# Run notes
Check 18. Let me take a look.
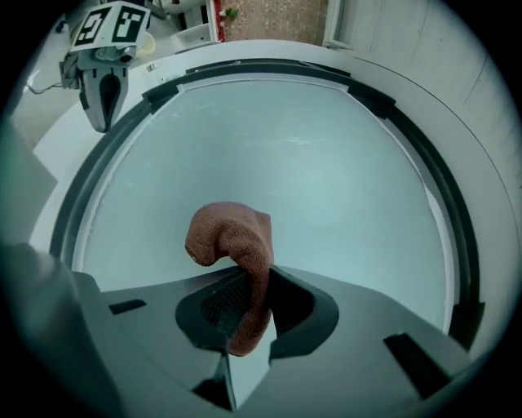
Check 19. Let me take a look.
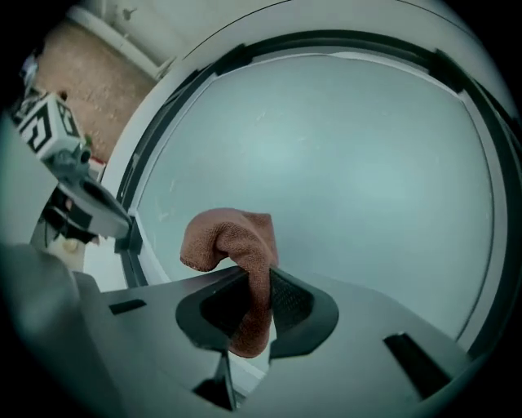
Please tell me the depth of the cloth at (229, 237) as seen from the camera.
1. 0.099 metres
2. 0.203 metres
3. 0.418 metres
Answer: 1
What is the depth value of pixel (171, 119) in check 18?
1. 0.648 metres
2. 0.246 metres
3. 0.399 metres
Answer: 3
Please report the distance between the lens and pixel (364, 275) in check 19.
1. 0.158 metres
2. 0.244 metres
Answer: 1
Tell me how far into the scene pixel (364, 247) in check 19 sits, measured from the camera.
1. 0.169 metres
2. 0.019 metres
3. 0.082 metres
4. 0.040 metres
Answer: 1
